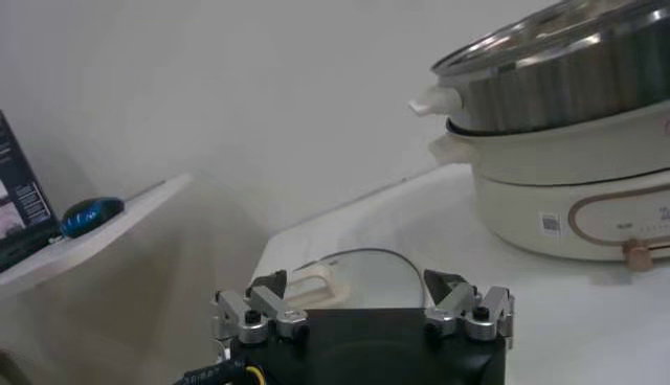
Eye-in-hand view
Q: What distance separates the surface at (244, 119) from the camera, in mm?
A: 701 mm
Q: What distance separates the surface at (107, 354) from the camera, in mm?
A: 906 mm
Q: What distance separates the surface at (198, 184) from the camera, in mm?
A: 748 mm
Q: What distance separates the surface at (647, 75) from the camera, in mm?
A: 237 mm
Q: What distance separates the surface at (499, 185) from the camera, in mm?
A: 360 mm
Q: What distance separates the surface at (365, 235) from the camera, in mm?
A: 584 mm
